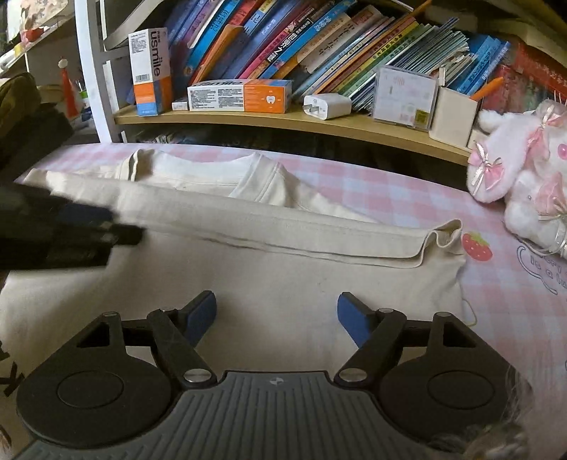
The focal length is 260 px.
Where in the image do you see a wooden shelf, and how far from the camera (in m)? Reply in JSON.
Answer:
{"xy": [283, 122], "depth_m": 0.315}

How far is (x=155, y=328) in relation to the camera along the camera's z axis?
0.255ft

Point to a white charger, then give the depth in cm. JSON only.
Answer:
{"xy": [327, 105], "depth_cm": 29.2}

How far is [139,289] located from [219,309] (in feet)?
0.180

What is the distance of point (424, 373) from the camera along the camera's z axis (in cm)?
5.1

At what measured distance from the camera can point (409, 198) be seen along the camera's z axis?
25.0 centimetres

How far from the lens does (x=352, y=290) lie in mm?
150

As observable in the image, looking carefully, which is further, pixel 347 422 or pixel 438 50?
pixel 438 50

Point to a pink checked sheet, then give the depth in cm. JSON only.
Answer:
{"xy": [407, 184], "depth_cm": 27.0}

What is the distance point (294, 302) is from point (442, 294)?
10.0 cm

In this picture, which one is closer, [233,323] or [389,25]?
[233,323]

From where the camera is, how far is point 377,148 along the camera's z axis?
374mm

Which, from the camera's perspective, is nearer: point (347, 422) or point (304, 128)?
point (347, 422)

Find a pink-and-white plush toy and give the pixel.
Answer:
(524, 170)

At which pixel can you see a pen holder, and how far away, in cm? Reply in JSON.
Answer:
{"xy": [453, 120], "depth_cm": 25.9}

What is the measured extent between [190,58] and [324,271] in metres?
0.388

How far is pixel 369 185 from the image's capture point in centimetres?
26.6

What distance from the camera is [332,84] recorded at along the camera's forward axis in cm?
31.9

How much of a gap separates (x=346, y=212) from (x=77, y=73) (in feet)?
2.049

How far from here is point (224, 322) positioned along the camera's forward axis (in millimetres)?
138

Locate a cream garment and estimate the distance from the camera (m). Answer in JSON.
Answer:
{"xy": [269, 255], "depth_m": 0.168}

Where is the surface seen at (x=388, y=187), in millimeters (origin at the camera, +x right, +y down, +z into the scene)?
(122, -53, 265)

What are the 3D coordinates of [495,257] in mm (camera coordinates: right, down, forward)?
(208, 20, 186)
